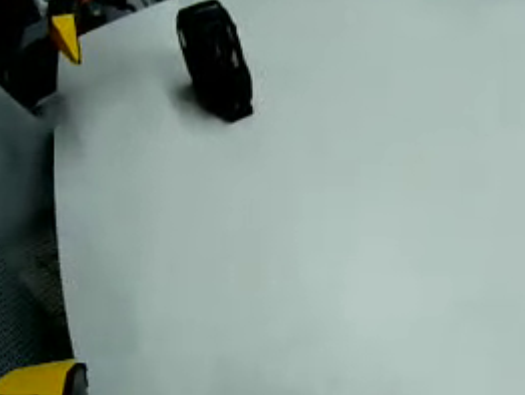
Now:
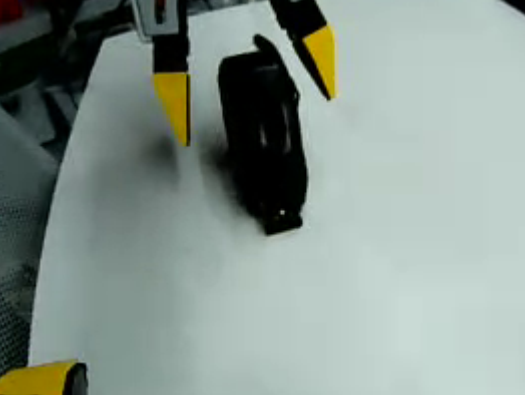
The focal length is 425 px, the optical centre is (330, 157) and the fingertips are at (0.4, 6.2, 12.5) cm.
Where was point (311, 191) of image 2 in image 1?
[256, 90]
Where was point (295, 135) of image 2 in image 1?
[238, 52]
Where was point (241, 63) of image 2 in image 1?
[192, 10]
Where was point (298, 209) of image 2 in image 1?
[249, 101]
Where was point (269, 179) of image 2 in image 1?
[224, 86]
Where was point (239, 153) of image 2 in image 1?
[198, 75]
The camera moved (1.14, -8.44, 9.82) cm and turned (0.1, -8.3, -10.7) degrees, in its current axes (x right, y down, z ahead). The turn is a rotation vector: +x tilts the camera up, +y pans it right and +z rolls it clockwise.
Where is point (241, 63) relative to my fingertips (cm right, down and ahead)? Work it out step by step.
In image 1: (192, 10)
Lens distortion: too large to triangulate
Depth by eye ≈ 26.0 cm
Right of the camera ≈ -5.7 cm
Down from the camera ≈ -6.0 cm
Offset = (right, down, depth) − fingertips = (-5.7, -6.0, 26.0) − (0.4, 6.2, 12.5) = (-6.1, -12.2, 13.5) cm
If I closed now, would that point be between the fingertips? no
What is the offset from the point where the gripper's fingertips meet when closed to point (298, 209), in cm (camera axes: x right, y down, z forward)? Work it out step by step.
In image 1: (249, 101)
Lens distortion: small
Without the rotation = (249, 101) rotated by (-0.1, 8.3, 10.7) degrees = (323, 94)
Parallax in y = 94 − 209 = -115 px
Pixels from centre = 94 − 157 = -63 px
Depth = (focal length × move down − pixels from centre × move ahead) ÷ parallax = (425 × (-8.44) − (-63) × 9.82) ÷ (-115) = (-3587 − (-618.66)) ÷ (-115) = -2968.34 ÷ (-115) = 25.8 cm
Right of the camera = (x − centre x) × depth ÷ focal length = (298 − 330) × 25.8 ÷ 425 = -1.9 cm
Down from the camera = (y − centre y) × depth ÷ focal length = (209 − 157) × 25.8 ÷ 425 = 3.2 cm
Offset = (right, down, depth) − fingertips = (-1.9, 3.2, 25.8) − (0.4, 6.2, 12.5) = (-2.3, -3.0, 13.3) cm
If I closed now, would that point be between the fingertips? no
